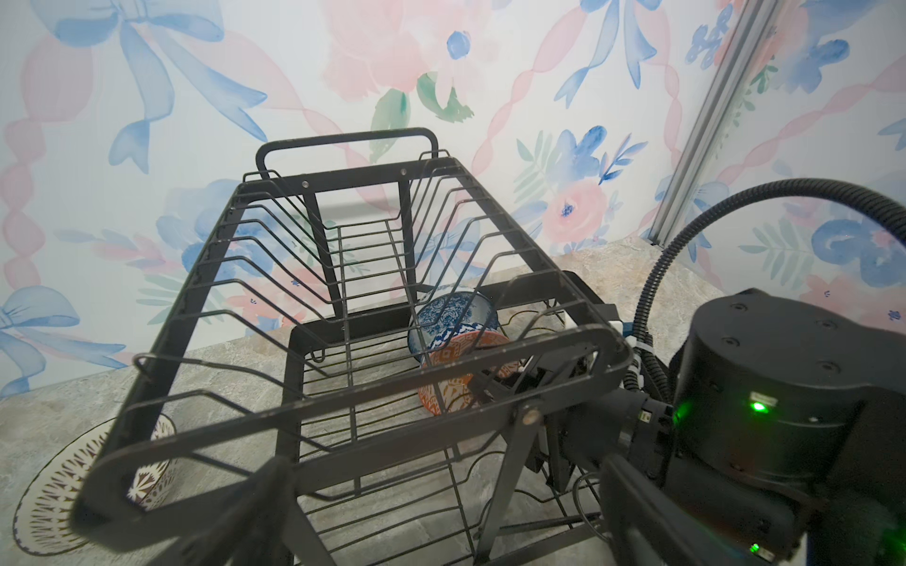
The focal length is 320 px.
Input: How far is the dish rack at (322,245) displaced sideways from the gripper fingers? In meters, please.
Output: 0.133 meters left.
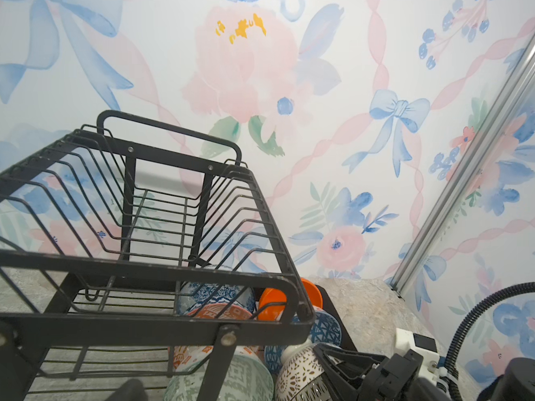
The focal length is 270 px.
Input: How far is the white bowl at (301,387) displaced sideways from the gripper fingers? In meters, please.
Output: 0.030 meters right.
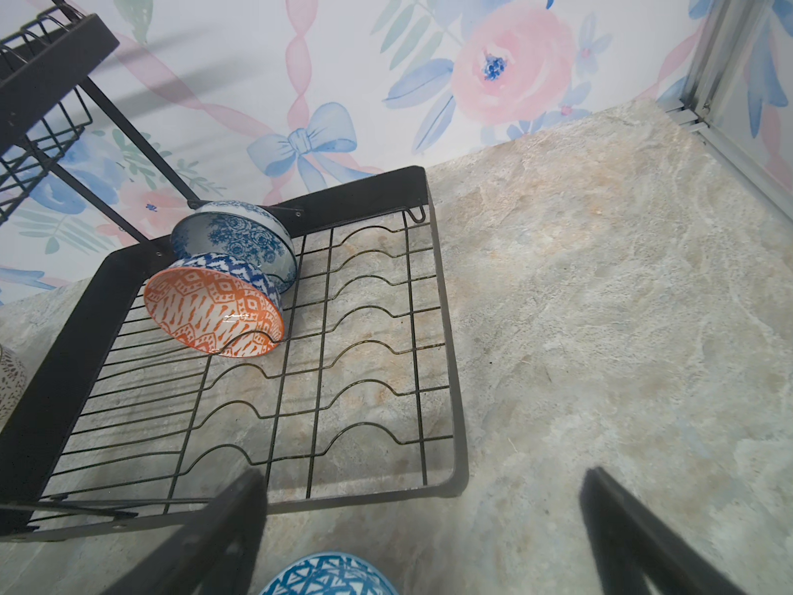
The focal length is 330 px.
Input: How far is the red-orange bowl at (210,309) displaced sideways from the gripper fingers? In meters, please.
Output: 0.213 meters left.
